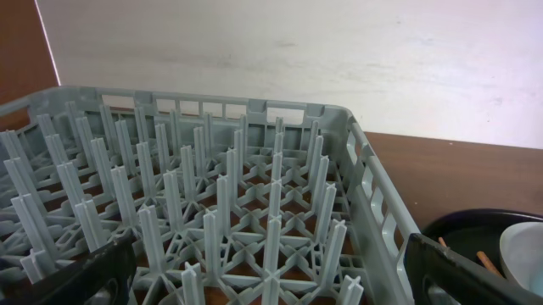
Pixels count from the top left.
### What is the depth value of the spot at pixel column 358, row 263?
28.9 centimeters, roughly.

### What's the range from the camera to the spot at pixel column 134, row 185?
I'd say 37.2 centimeters.

### Compute the depth difference, the spot at pixel column 103, row 152 minus the spot at pixel column 92, row 268.
The spot at pixel column 103, row 152 is farther by 25.5 centimeters.

### Distance from the spot at pixel column 358, row 263 to the spot at pixel column 103, row 152?
approx 31.8 centimeters

### Camera distance of the spot at pixel column 47, row 125?
Approximately 40.7 centimeters.

### Given the spot at pixel column 151, row 285 and the spot at pixel column 42, row 138, return the one closer to the camera.
the spot at pixel column 151, row 285

### Measure the straight-line distance from the spot at pixel column 151, row 285 to the spot at pixel column 134, row 185.
It's about 16.8 centimeters.

